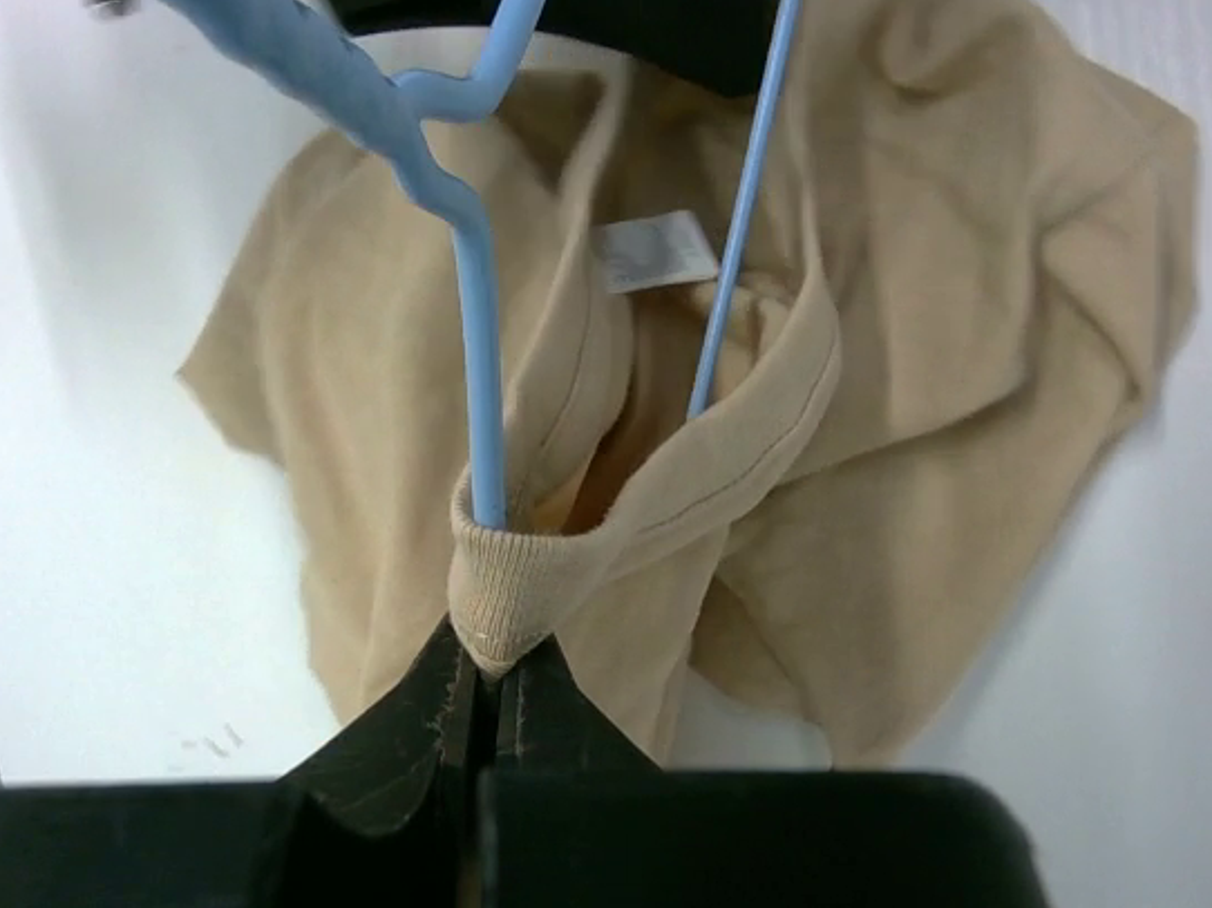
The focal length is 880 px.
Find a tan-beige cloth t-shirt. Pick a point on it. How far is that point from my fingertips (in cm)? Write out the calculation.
Where the fingertips would meet: pixel (503, 635), depth ≈ 14.9 cm
Tan-beige cloth t-shirt: pixel (964, 300), depth ≈ 23.7 cm
Ahead = object depth - fingertip depth = 23.7 - 14.9 = 8.8 cm
Right of the fingertips ≈ 12.1 cm
Down from the fingertips ≈ -8.0 cm
Distance = √(ahead² + right² + down²) = √(8.8² + 12.1² + (-8.0)²) = 17.0 cm
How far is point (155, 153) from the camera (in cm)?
38.9
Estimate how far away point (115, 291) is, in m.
0.42
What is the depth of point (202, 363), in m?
0.36
